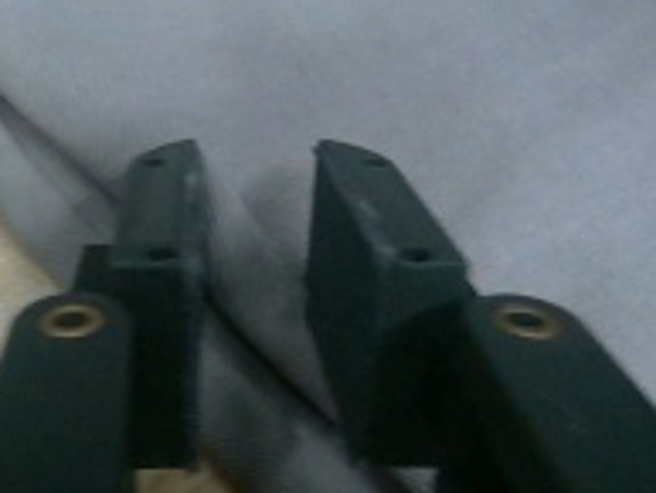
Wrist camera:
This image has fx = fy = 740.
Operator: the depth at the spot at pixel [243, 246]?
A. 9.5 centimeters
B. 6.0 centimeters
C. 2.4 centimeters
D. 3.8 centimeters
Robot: A
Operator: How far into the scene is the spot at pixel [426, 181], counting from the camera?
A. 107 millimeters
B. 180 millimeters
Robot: A
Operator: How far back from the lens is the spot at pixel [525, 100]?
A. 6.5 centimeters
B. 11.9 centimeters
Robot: B
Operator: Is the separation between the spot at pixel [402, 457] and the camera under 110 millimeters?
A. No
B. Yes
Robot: B
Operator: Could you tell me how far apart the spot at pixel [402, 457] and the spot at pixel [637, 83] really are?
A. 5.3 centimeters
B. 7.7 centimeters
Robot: B
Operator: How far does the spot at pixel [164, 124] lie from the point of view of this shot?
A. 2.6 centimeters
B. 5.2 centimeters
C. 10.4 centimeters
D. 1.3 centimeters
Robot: C
